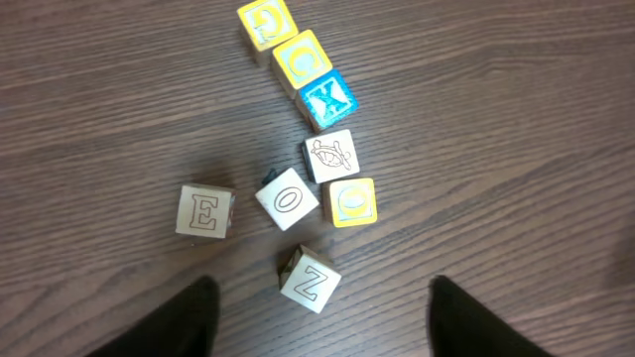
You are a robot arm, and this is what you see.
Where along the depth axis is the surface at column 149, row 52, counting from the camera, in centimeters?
Roughly 21.9 cm.
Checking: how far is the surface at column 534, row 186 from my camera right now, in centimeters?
Roughly 26.4 cm.
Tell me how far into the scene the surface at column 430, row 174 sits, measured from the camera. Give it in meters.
0.251 m.
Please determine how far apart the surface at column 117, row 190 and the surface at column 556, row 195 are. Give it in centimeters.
Estimated: 33.9 cm.
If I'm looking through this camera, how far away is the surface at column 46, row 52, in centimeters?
Maybe 21.0 cm.
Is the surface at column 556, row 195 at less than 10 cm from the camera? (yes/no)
no
